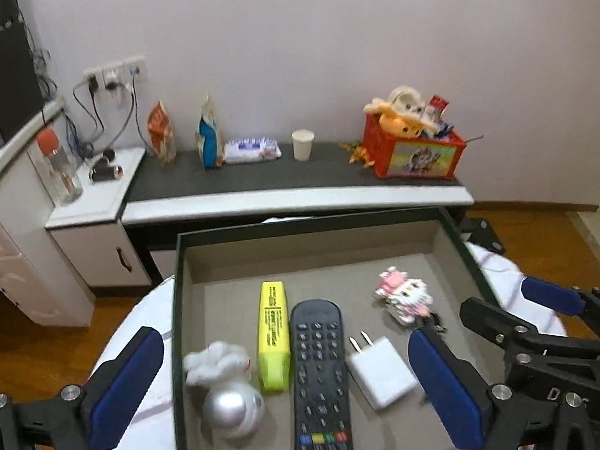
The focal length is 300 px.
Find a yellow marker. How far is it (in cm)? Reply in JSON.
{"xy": [272, 310], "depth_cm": 26.3}
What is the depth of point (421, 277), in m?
0.30
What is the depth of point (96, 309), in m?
1.05
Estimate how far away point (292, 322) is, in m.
0.25
